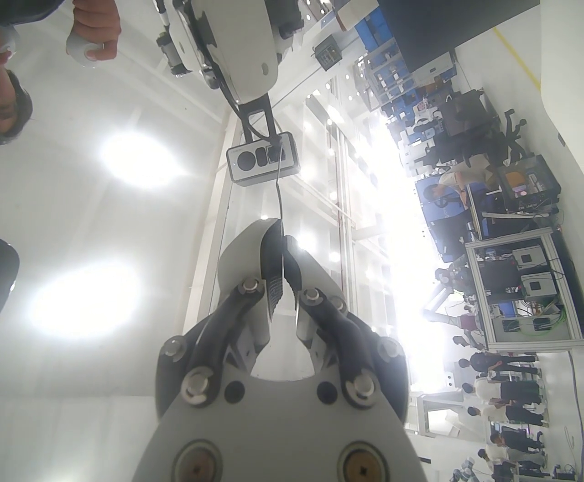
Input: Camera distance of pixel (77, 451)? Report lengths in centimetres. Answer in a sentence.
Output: The depth of pixel (77, 451) is 250.9 cm.
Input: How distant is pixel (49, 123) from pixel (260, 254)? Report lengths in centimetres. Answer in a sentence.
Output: Pixel (260, 254) and pixel (49, 123) are 483.2 cm apart.
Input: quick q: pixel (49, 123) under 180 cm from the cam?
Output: no
